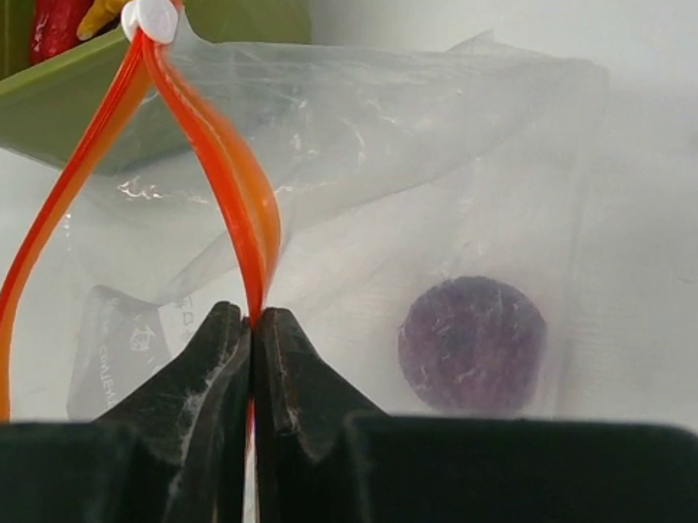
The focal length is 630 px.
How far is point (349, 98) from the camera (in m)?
0.407
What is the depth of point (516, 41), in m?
0.395
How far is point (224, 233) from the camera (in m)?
0.431
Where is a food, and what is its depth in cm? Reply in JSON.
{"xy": [473, 331], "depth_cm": 36.1}
